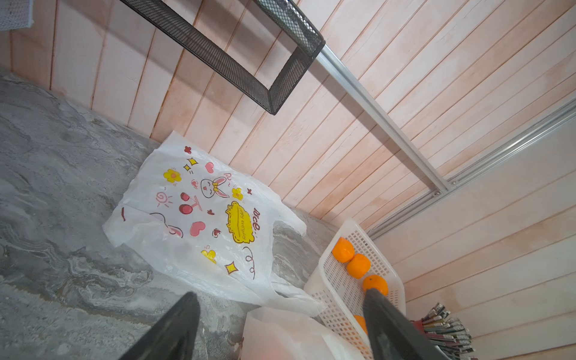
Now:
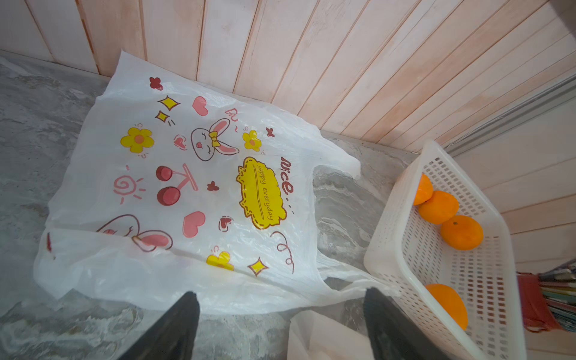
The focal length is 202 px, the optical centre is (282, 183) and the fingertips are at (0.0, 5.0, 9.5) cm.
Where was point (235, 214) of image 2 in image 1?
[223, 229]
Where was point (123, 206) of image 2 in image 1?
[158, 208]
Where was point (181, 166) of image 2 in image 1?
[193, 196]
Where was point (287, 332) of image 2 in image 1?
[244, 321]
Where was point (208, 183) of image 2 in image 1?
[208, 210]
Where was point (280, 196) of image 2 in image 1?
[251, 228]
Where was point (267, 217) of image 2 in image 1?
[242, 236]
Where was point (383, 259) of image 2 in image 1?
[316, 281]
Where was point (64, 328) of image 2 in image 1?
[106, 270]
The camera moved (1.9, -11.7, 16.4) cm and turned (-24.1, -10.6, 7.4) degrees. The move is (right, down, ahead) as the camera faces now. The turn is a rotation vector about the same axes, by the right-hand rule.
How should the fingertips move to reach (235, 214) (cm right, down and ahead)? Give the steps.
Match in image 1: (223, 229)
Lens distortion: small
With the camera's turn undone = (223, 229) rotated by (24.1, 10.6, -7.4) degrees = (263, 147)
Shift in y = 147 - 214 = -67 px
Pixels from centre = 147 - 183 = -36 px
Depth = (focal length * move down - pixels from centre * move ahead) / shift = (202 * (-11.7) - (-36) * 16.4) / (-67) = (-2363.4 - (-590.4)) / (-67) = -1773 / (-67) = 26.5 cm
Right of the camera: about -6.2 cm
Down from the camera: about 3.8 cm
From the fingertips = (right, down, depth) - fingertips = (-6.2, 3.8, 26.5) - (0.0, 5.0, 9.5) = (-6.2, -1.2, 17.0) cm
Would closing now pinch that exact spot? no
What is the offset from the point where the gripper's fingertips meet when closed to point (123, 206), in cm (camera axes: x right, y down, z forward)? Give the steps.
Match in image 1: (158, 208)
Lens distortion: small
With the camera's turn undone = (158, 208) rotated by (24.1, 10.6, -7.4) degrees = (201, 136)
Shift in x = 201 - 123 = 78 px
Pixels from centre = 201 - 282 = -81 px
Depth = (focal length * move right - pixels from centre * move ahead) / shift = (202 * 1.9 - (-81) * 16.4) / 78 = (383.8 - (-1328.4)) / 78 = 1712.2 / 78 = 22.0 cm
Right of the camera: about -17.4 cm
Down from the camera: about 2.3 cm
From the fingertips = (right, down, depth) - fingertips = (-17.4, 2.3, 22.0) - (0.0, 5.0, 9.5) = (-17.4, -2.7, 12.5) cm
Would closing now pinch that exact spot? no
